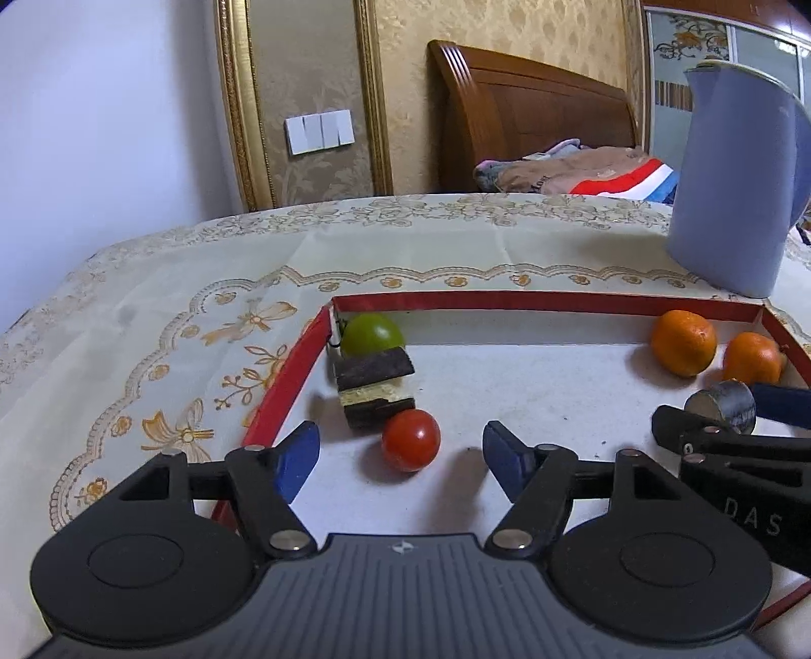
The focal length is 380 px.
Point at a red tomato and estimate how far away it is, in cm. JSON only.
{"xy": [411, 440], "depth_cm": 14.9}
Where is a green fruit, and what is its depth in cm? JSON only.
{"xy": [373, 332], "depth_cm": 19.8}
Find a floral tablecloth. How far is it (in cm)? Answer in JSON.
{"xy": [152, 315], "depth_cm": 30.7}
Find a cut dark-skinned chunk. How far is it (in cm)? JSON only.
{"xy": [374, 388], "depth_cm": 16.9}
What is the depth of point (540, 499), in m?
0.073
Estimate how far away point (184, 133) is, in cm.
66.6
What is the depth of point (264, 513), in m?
0.068
